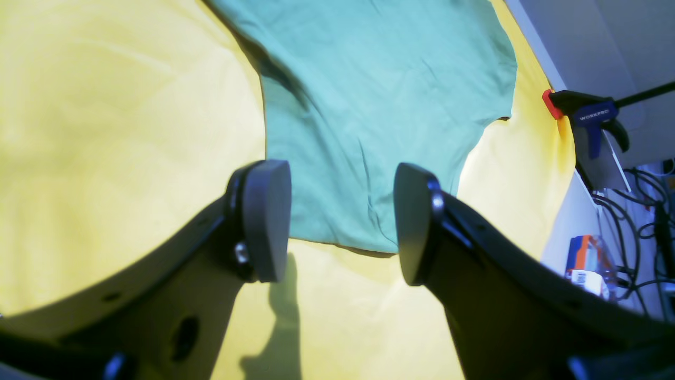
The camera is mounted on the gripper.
- the spot at x=520, y=18 range from camera: 0.56 m.
- depth of the spot at x=96, y=163: 0.17 m.
- the spot at x=140, y=74 camera depth: 0.19 m.
